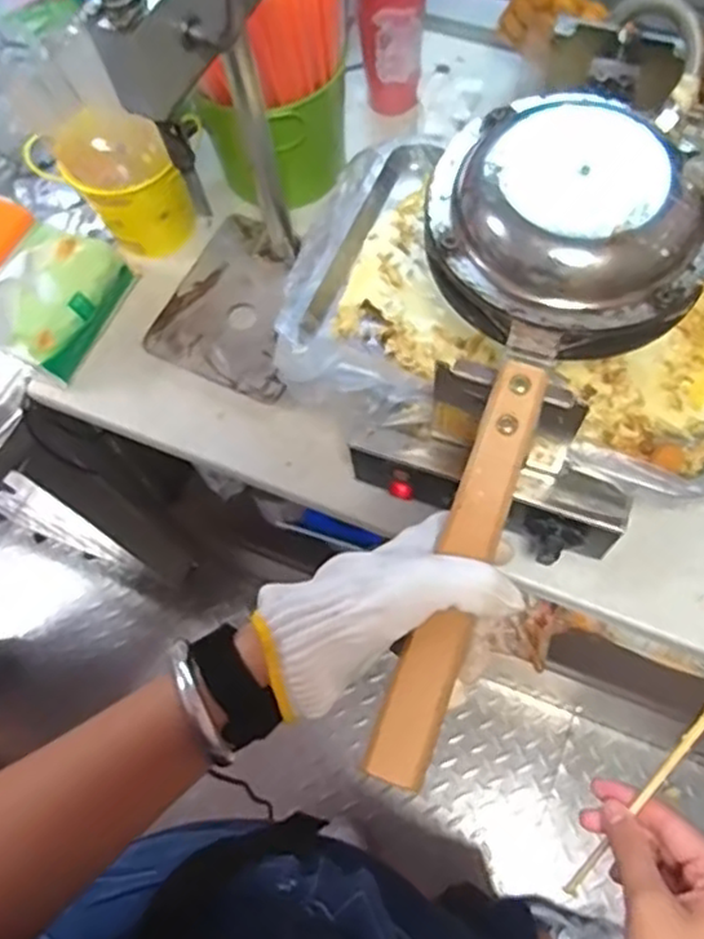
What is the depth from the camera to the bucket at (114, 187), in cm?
71.8
